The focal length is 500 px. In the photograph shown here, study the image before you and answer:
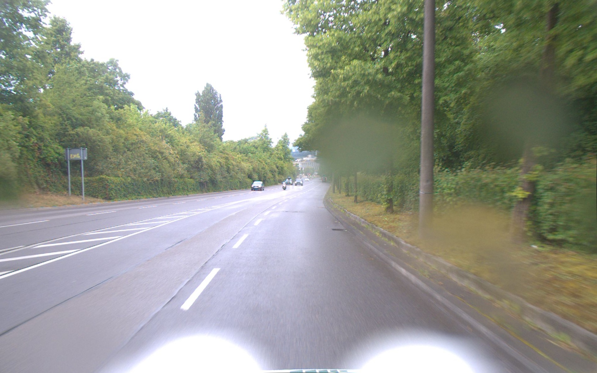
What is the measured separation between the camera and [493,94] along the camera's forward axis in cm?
1670

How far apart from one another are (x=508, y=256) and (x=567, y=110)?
391 inches

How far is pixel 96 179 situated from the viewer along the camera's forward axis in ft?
106

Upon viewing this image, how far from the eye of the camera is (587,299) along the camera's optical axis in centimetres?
499

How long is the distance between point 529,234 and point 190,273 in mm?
5690

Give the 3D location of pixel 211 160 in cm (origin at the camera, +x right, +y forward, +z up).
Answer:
(-1137, 6230, 275)

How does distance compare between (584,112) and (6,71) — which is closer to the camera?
(584,112)

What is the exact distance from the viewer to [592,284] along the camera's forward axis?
213 inches

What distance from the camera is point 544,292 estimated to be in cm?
537

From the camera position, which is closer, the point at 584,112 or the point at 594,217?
the point at 594,217

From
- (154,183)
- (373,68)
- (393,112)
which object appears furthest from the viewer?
(154,183)

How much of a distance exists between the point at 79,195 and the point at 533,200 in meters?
29.0

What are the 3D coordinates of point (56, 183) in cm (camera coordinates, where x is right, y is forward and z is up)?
(-1458, 2961, -2)

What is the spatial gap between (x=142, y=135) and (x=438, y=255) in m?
37.9

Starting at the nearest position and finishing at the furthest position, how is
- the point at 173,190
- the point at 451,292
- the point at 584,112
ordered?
the point at 451,292, the point at 584,112, the point at 173,190

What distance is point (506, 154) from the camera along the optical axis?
61.5ft

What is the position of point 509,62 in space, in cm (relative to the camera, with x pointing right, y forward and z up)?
(634, 1545, 357)

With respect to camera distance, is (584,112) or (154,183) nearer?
(584,112)

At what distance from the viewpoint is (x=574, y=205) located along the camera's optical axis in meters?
7.05

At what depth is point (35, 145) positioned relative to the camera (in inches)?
1096

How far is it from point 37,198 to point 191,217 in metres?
10.4

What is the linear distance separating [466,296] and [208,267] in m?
4.84

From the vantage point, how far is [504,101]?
1598 centimetres
